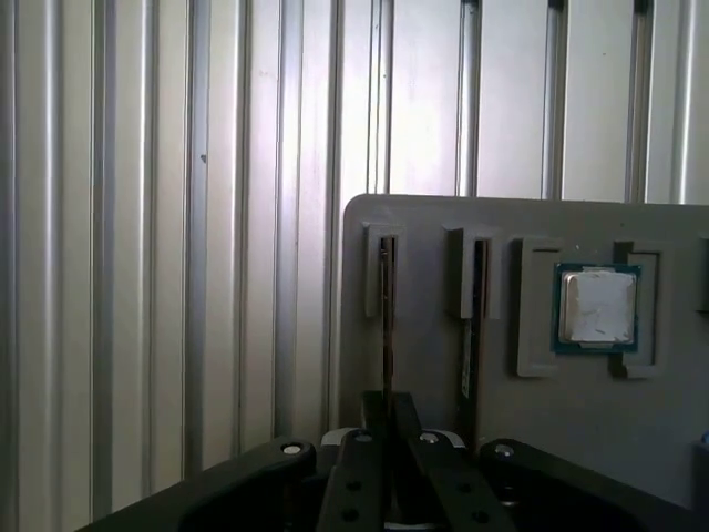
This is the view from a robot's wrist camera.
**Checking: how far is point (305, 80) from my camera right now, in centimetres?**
Point (305, 80) sits about 19 cm away.

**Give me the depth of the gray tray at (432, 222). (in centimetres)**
18 cm.

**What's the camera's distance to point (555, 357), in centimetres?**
Depth: 19 cm.

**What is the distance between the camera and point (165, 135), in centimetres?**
Close to 19 cm.

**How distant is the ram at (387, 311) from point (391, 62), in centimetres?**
My estimate is 11 cm.

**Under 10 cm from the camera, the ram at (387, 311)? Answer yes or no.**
No

